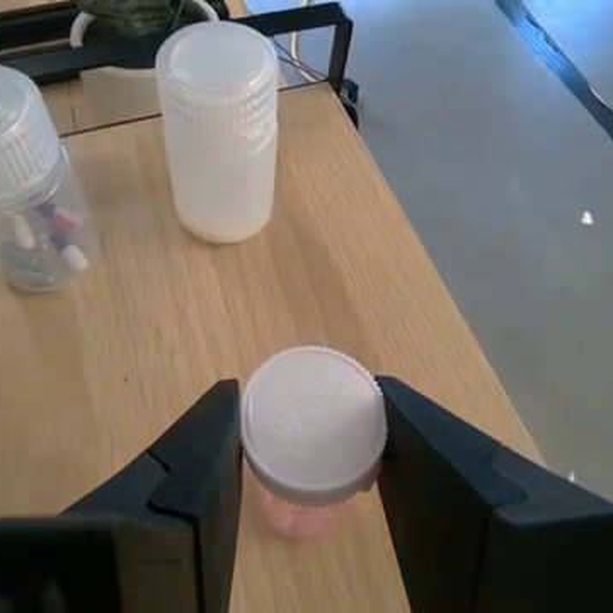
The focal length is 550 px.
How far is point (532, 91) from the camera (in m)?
1.75
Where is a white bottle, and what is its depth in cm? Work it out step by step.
Pixel: (218, 145)
Edges: (164, 129), (276, 129)
Apparent span = 276 - 164 = 112 px
Actual span ~ 3.1 cm
Distance = focal length * actual span / apparent span = 550 * 3.1 / 112 = 15.2 cm
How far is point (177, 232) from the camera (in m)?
0.19
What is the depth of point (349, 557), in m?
0.14
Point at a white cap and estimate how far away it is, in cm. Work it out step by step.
Pixel: (310, 446)
Edges: (314, 346), (314, 503)
Apparent span = 503 - 346 = 157 px
Actual span ~ 2.6 cm
Distance = focal length * actual span / apparent span = 550 * 2.6 / 157 = 9.1 cm
